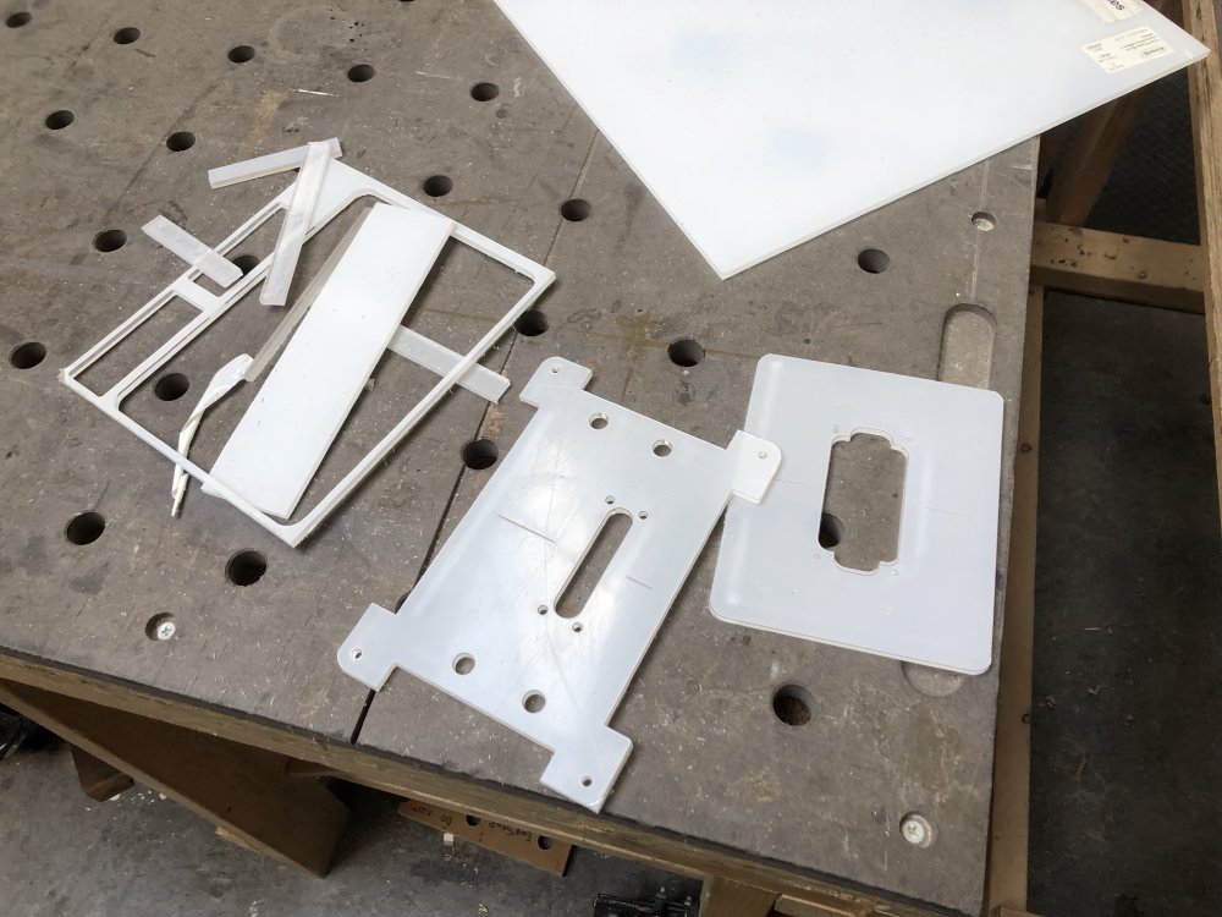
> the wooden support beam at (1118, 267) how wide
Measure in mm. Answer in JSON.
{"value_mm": 45}
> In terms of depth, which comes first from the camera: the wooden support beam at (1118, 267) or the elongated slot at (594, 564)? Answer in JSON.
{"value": "elongated slot"}
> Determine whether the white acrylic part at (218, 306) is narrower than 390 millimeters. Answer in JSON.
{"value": true}
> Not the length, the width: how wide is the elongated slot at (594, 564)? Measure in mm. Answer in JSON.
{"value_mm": 13}
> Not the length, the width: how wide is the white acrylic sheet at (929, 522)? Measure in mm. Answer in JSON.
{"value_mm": 139}
